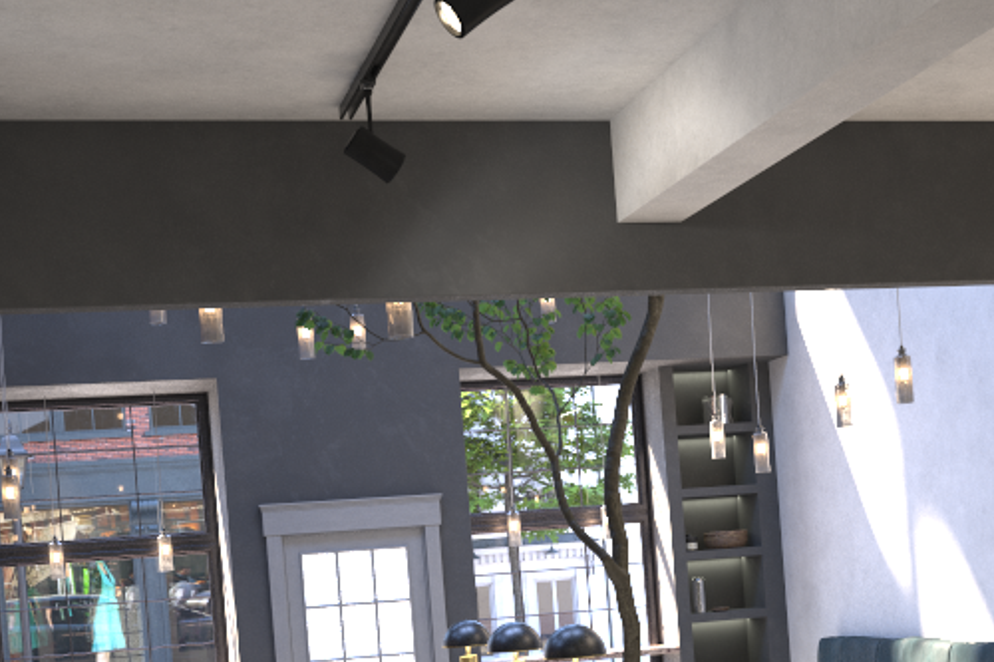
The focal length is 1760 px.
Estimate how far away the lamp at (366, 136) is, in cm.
447.2
